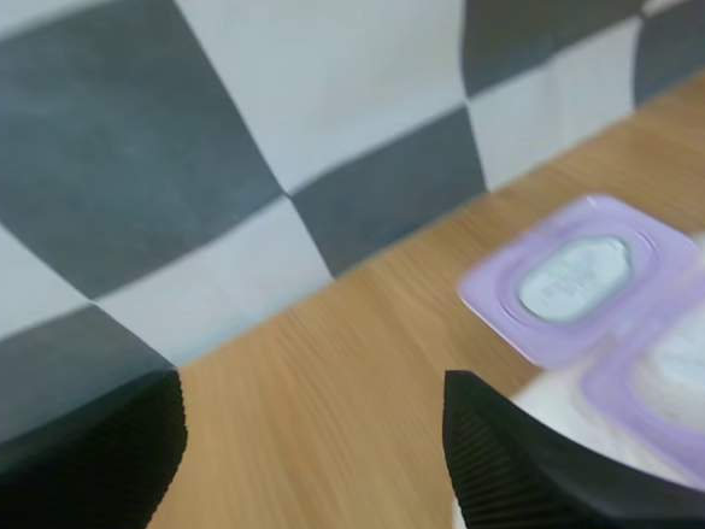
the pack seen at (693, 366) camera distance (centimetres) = 18.4
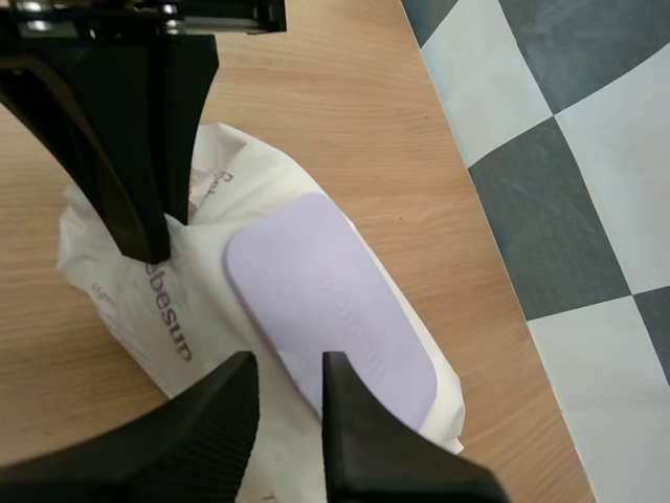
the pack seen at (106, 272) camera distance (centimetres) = 16.1
